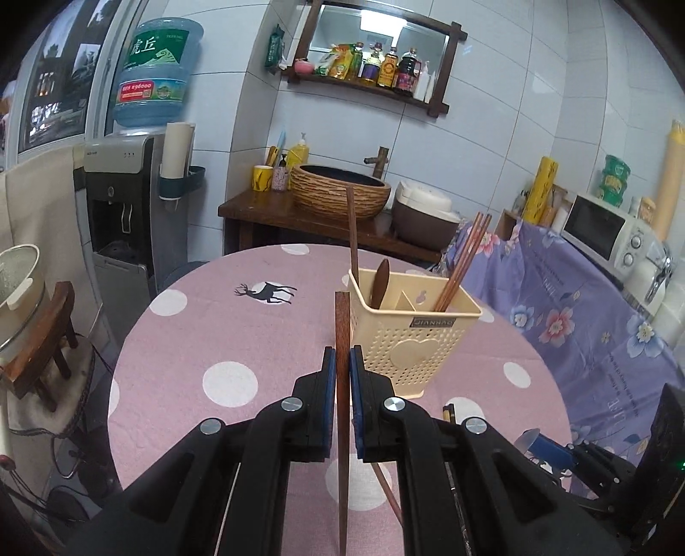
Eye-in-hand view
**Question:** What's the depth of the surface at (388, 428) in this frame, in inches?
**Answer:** Roughly 2.9 inches.

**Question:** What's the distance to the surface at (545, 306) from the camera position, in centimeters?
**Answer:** The surface at (545, 306) sits about 79.4 centimeters away.

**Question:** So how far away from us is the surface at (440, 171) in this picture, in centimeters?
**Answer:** About 113.8 centimeters.

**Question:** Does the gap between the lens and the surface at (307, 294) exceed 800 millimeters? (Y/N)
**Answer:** N

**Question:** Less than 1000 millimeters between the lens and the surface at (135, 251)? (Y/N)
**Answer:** Y

